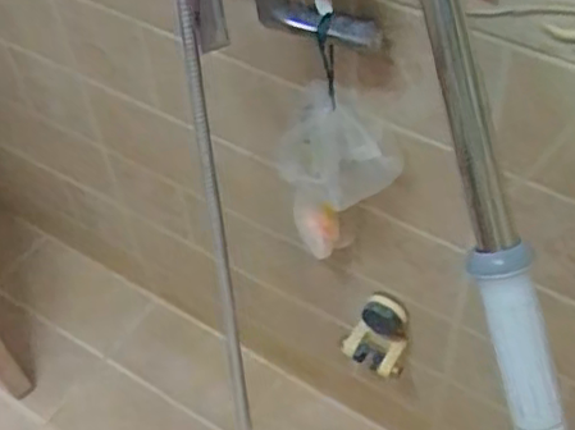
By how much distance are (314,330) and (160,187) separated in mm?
325

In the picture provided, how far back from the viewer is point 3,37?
1.121 meters

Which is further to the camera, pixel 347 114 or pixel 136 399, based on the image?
pixel 136 399

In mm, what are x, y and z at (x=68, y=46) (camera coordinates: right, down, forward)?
(-287, -221, 1028)

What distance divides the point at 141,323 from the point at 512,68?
98.4cm

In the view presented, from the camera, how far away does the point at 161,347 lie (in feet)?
4.715

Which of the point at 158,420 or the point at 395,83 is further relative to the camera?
the point at 158,420

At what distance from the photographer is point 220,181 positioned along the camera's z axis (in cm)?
105.8

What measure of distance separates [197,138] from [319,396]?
0.516m

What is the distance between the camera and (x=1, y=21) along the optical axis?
1089 mm

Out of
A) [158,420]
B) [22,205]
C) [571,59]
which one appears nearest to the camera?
[571,59]

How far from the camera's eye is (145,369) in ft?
4.692

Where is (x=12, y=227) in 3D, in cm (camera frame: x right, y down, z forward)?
(-54.6, 2.3, 158.5)

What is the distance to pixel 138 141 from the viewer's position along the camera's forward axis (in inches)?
44.31

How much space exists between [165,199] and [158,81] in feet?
0.931

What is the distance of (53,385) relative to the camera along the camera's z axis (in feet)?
4.679

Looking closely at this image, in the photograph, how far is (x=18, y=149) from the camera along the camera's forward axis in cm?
141.1

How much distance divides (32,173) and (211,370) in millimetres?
487

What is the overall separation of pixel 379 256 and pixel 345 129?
0.279 metres

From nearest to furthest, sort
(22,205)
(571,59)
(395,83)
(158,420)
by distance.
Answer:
(571,59), (395,83), (158,420), (22,205)

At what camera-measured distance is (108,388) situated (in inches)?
55.98

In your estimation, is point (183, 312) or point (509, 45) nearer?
point (509, 45)

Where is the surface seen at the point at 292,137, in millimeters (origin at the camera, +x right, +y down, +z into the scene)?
(5, -80, 803)
